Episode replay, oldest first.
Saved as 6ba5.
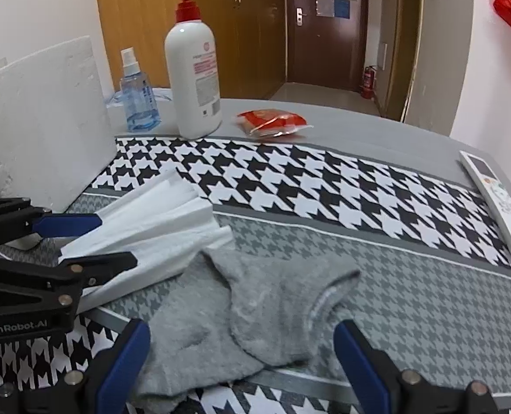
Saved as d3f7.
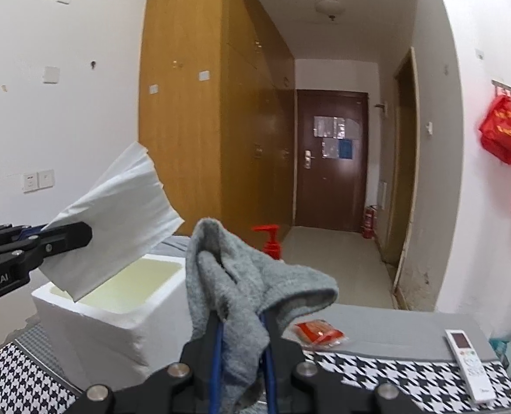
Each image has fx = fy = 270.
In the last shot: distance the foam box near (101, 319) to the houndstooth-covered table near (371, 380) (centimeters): 37.0
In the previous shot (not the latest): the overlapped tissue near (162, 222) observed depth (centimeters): 17.1
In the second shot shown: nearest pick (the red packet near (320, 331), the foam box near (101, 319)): foam box
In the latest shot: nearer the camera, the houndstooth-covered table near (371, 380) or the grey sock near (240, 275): grey sock
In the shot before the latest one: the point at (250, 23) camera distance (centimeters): 184.2
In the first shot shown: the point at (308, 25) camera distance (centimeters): 289.1
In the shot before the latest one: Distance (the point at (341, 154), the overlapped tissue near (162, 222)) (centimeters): 20.3
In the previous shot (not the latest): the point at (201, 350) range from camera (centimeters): 10.6
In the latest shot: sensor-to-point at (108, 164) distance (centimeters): 136.9
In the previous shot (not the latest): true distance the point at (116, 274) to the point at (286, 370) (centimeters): 11.2
